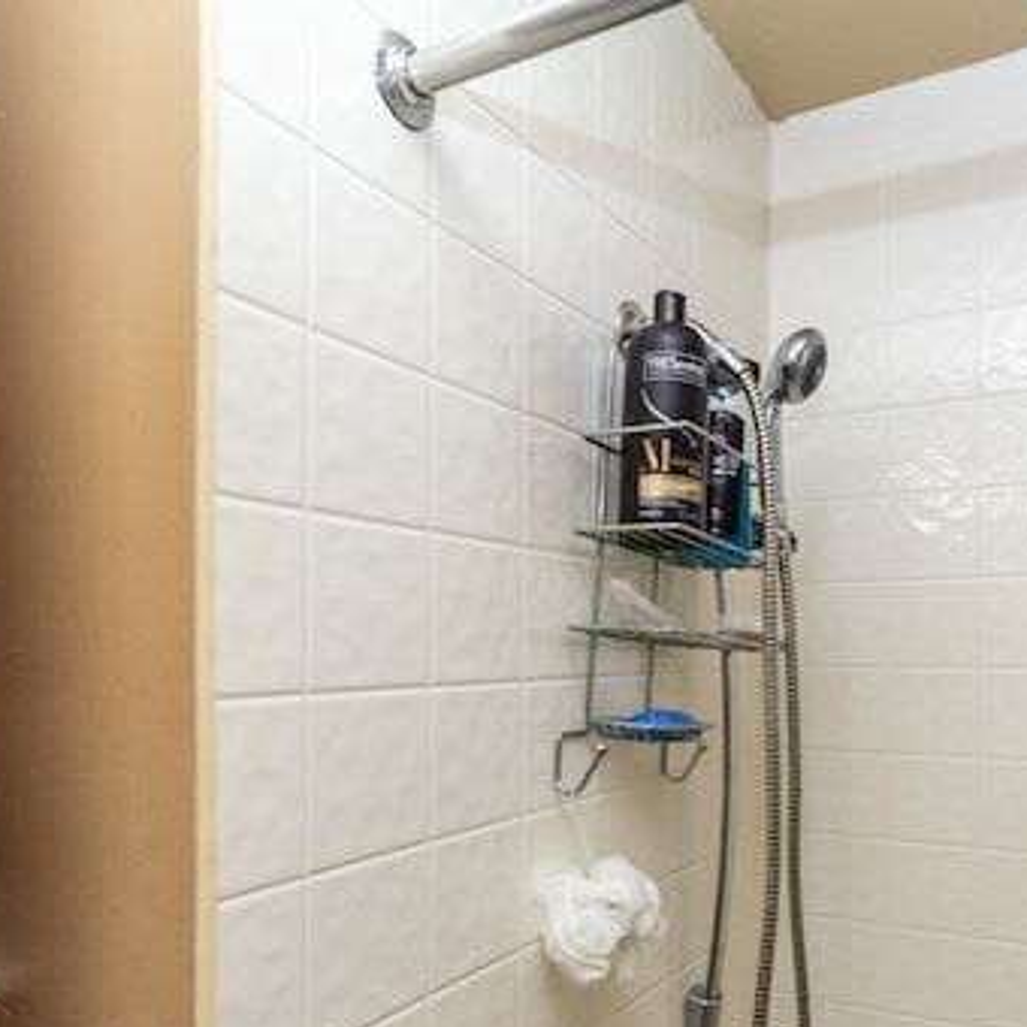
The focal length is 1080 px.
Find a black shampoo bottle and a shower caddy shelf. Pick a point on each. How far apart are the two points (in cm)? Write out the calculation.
Black shampoo bottle: at (659, 406), depth ≈ 98.4 cm
Shower caddy shelf: at (653, 638), depth ≈ 106.6 cm
Offset across the image ≈ 21.2 cm
Depth offset = 106.6 - 98.4 = 8.2 cm
Total distance = √(offset across the image² + depth offset²) = √(21.2² + 8.2²) = 22.7 cm
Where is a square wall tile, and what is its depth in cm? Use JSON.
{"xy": [261, 209], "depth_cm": 71.6}
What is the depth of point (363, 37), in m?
0.792
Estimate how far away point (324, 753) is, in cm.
76.1
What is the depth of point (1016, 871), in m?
1.324
